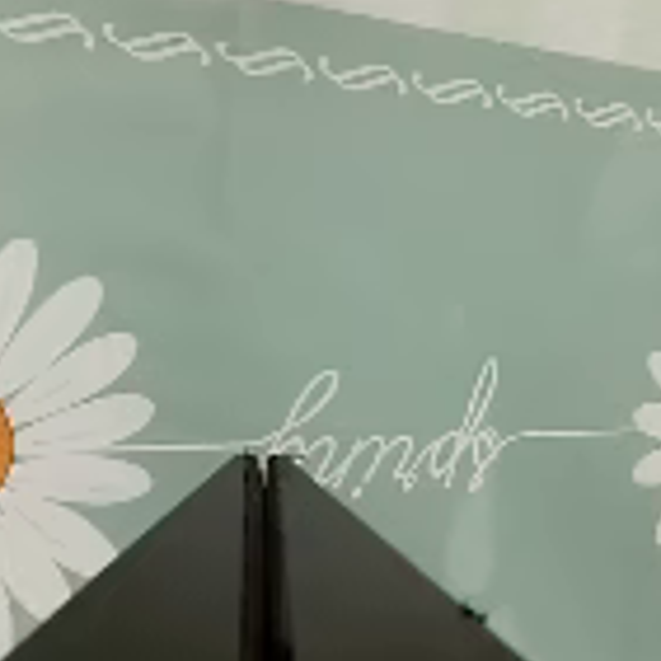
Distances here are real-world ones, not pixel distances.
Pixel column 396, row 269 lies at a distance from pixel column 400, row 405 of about 0.045 metres.
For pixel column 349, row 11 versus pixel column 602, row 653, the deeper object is pixel column 602, row 653.
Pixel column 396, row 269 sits 0.364 metres from the camera.
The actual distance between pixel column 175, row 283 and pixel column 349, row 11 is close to 0.101 metres.
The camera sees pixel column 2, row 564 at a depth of 0.304 metres.
